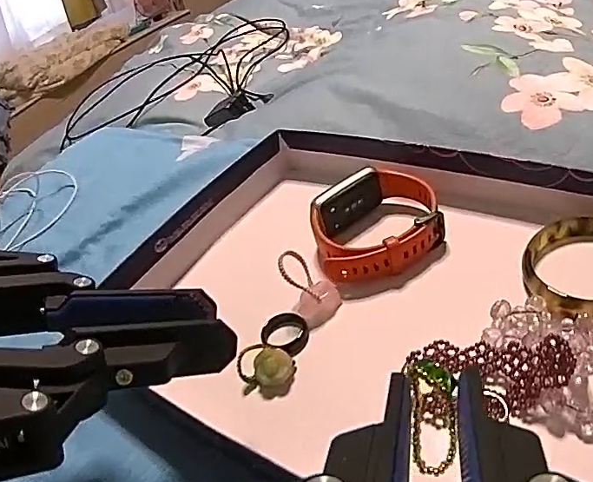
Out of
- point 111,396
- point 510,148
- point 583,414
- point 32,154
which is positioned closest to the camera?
point 583,414

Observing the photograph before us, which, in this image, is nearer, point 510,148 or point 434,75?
point 510,148

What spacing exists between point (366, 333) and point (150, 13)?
104.42 inches

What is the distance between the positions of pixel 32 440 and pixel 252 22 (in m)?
1.125

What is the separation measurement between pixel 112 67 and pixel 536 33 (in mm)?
2032

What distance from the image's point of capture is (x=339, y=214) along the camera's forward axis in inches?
11.13

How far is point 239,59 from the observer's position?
0.948 meters

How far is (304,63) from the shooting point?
0.866 metres

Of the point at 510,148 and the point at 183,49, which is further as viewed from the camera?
the point at 183,49

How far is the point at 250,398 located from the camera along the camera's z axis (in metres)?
0.224

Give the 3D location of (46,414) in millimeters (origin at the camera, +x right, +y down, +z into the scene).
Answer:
(-63, 40, 114)

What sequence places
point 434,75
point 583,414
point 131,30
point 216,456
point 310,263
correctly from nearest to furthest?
1. point 583,414
2. point 216,456
3. point 310,263
4. point 434,75
5. point 131,30

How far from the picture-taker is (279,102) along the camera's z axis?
24.55 inches

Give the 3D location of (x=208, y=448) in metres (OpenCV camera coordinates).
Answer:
(-0.040, 0.085, 0.209)

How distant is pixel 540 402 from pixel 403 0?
85.0 cm

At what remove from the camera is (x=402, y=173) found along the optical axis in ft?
0.982

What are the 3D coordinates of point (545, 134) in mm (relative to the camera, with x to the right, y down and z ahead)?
(215, -97, 425)

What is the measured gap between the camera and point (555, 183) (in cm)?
24.1

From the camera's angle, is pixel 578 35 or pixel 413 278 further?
pixel 578 35

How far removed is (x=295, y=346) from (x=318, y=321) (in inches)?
0.66

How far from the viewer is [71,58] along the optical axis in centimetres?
206.7

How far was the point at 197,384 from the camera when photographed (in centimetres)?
23.8

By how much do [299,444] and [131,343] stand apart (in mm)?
82
